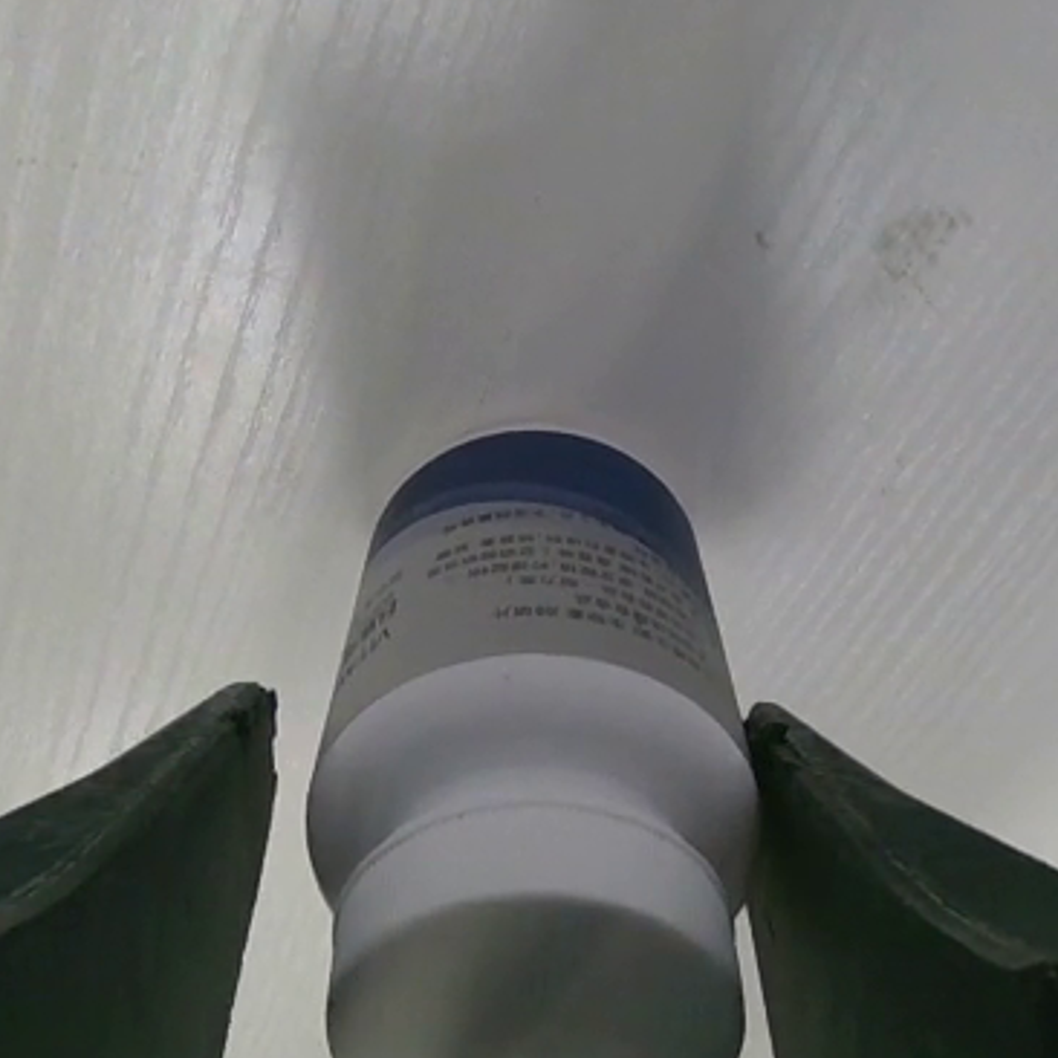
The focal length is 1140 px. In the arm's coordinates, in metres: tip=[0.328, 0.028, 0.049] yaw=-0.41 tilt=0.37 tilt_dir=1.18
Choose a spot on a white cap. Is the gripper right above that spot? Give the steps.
White cap: at (536, 1004)
Going straight down, the gripper lands at: (497, 719)
Gap right in the picture ≈ 0.005 m
Gap up in the picture ≈ 0.004 m
Picture right, in the arm's axes = (cos(yaw), sin(yaw)) = (cos(-0.41), sin(-0.41)) = (0.917, -0.399)
Picture up, in the arm's axes = (-sin(yaw), cos(yaw)) = (0.399, 0.917)
Move = gap right · picture right + gap up · picture up = 0.005 · (0.917, -0.399) + 0.004 · (0.399, 0.917) = (0.006, 0.002) m
Goal = tip + move = (0.328, 0.028) + (0.006, 0.002) = (0.334, 0.030) m
Distance to move = √(0.006² + 0.002²) = 0.006 m
Lined up (within 0.02 m)? 0.006 < 0.02, so yes
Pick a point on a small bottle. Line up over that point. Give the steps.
Small bottle: at (536, 799)
Going straight down, the gripper lands at: (497, 719)
Gap right in the picture ≈ 0.005 m
Gap up in the picture ≈ 0.019 m (measured in the arm's xy plane; from this camera angle, the point appears below the landing spot)
Picture right, in the arm's axes = (cos(yaw), sin(yaw)) = (cos(-0.41), sin(-0.41)) = (0.917, -0.399)
Picture up, in the arm's axes = (-sin(yaw), cos(yaw)) = (0.399, 0.917)
Move = gap right · picture right + gap up · picture up = 0.005 · (0.917, -0.399) + 0.019 · (0.399, 0.917) = (0.012, 0.015) m
Goal = tip + move = (0.328, 0.028) + (0.012, 0.015) = (0.340, 0.043) m
Distance to move = √(0.012² + 0.015²) = 0.019 m
Already lined up (within 0.02 m)? 0.019 < 0.02, so yes
